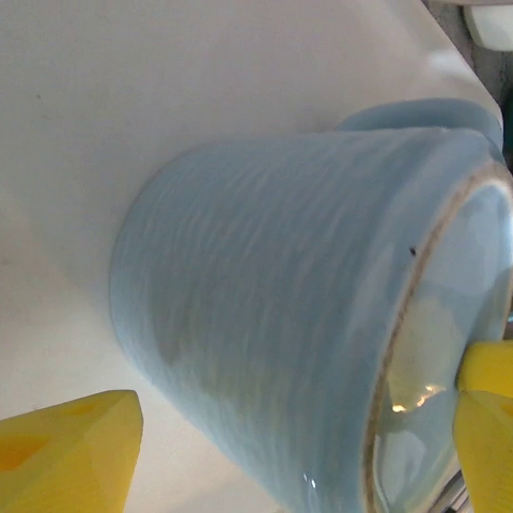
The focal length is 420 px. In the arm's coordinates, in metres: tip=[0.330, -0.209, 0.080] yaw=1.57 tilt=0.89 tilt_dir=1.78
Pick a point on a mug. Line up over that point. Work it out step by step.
Mug: pixel (276, 310)
Going straight down, the gripper lands at: (145, 333)
Error right in the picture ≈ -0.009 m (as if seen from straight overhead; perspective puts the point's pixel right of the landing spot)
Error up in the picture ≈ 0.028 m
Picture right, in the arm's axes = (cos(yaw), sin(yaw)) = (cos(1.57), sin(1.57)) = (0.001, 1.000)
Picture up, in the arm's axes = (-sin(yaw), cos(yaw)) = (-1.000, 0.001)
Move = error right × picture right + error up × picture up = -0.009 × (0.001, 1.000) + 0.028 × (-1.000, 0.001) = (-0.028, -0.009) m
Target = tip + move = (0.330, -0.209) + (-0.028, -0.009) = (0.302, -0.218) m
Distance to move = √((-0.028)² + (-0.009)²) = 0.029 m
Lined up already (within 0.02 m)? 0.029 ≥ 0.02, so no
